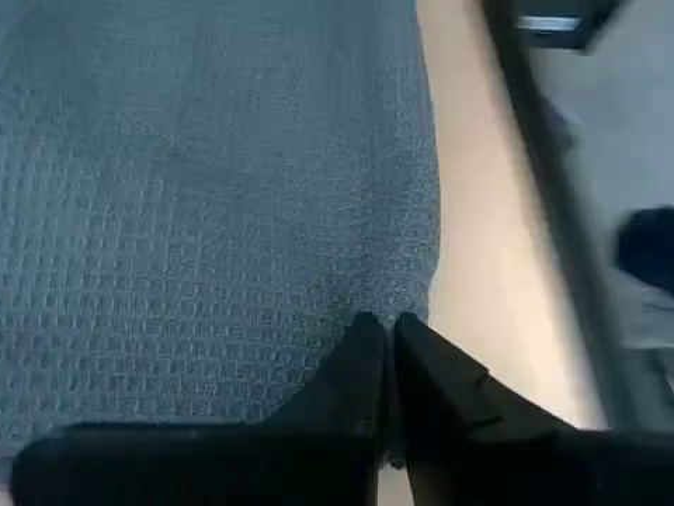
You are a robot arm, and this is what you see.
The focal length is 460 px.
How far off is the towel @ x=157, y=211 from whoever took this picture?
Answer: About 11.7 centimetres from the camera.
distance from camera to the spot at pixel x=16, y=260?
Answer: Roughly 10.6 centimetres.
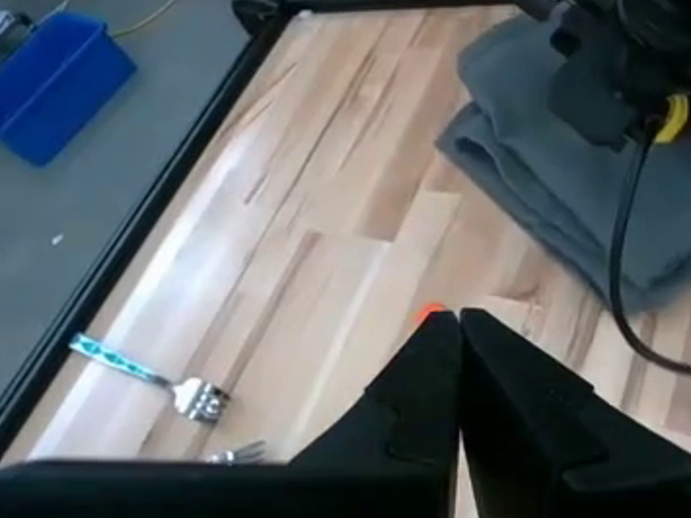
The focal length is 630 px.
How far off is the spot at pixel x=680, y=435 from whoever took this picture?
Answer: About 34.6 centimetres from the camera.
distance from camera to the spot at pixel x=337, y=111?
Answer: Roughly 63.1 centimetres.
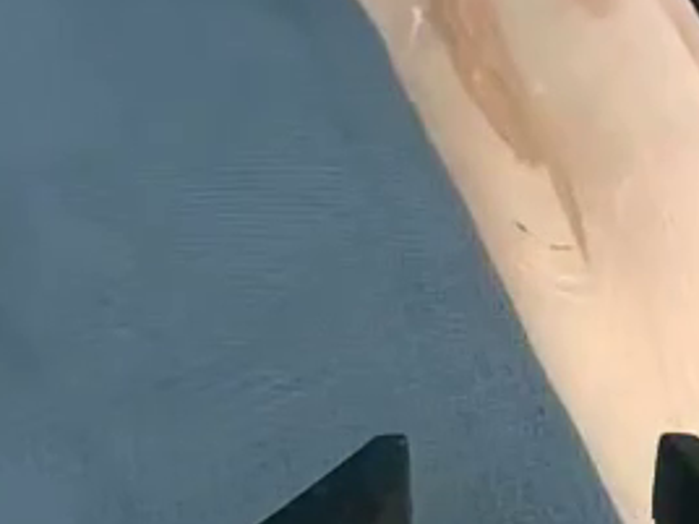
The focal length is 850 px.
How far off is the spot at pixel x=577, y=183 from whoever took this picture?
Answer: About 20.1 centimetres from the camera.
distance from camera to the spot at pixel x=209, y=311?
Answer: Roughly 18.6 centimetres.
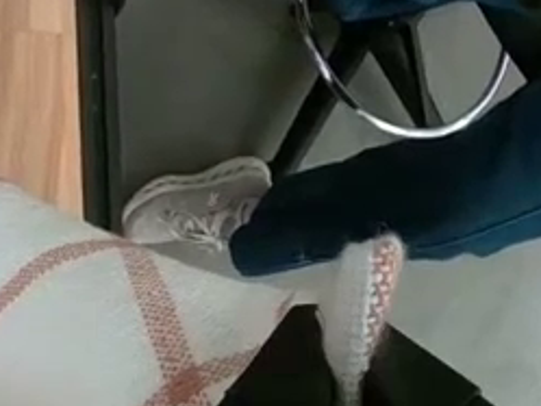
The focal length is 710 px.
How far off is the spot at pixel x=474, y=378 from whoever took this picture?
Answer: About 146.7 centimetres from the camera.
distance from camera to the spot at pixel x=281, y=361?
Answer: Roughly 8.2 centimetres.
